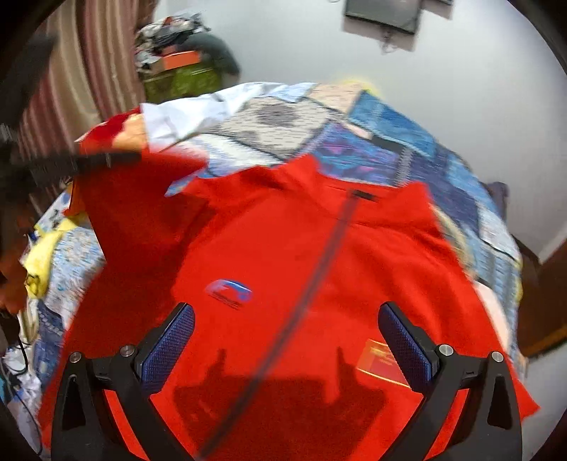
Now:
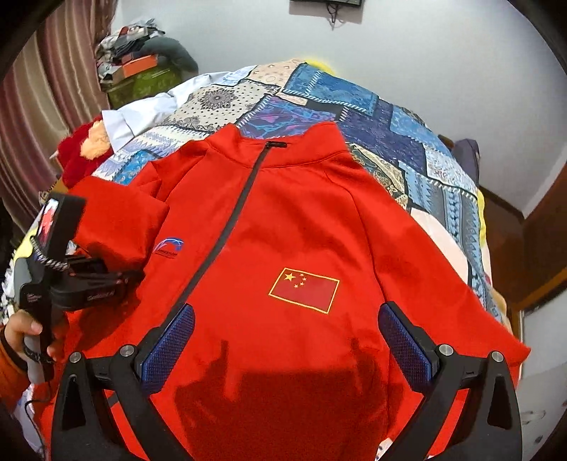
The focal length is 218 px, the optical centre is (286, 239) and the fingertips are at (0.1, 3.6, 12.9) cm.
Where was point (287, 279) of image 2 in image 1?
[372, 352]
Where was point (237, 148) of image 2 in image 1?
[317, 188]
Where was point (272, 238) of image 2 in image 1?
[360, 307]
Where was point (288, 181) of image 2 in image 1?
[378, 243]
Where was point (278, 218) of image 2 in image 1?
[367, 285]
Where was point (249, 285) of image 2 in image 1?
[335, 354]
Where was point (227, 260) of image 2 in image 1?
[314, 325]
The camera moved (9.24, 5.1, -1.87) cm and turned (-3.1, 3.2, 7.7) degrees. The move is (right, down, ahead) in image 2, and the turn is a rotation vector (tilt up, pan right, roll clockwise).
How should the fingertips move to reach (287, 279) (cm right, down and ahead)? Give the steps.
In image 1: (372, 352)
Lens distortion: too large to triangulate
Estimated depth ~ 21.2 cm
Right of the camera ~ 0.2 cm
Down from the camera ~ 4.0 cm
Offset = (right, down, depth) - fingertips = (0.2, 4.0, 21.2) - (0.1, 3.6, 12.9) = (0.1, 0.4, 8.3) cm
If I closed now, would that point be between the fingertips? no
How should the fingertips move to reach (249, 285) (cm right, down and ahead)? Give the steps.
In image 1: (335, 354)
Lens distortion: too large to triangulate
Estimated depth ~ 21.1 cm
Right of the camera = (x - centre x) * depth / focal length = (249 - 286) * 21.1 / 218 = -3.6 cm
Down from the camera = (y - centre y) * depth / focal length = (285 - 239) * 21.1 / 218 = 4.5 cm
Offset = (right, down, depth) - fingertips = (-3.6, 4.5, 21.1) - (0.1, 3.6, 12.9) = (-3.7, 0.9, 8.2) cm
If I closed now, would that point be between the fingertips? no
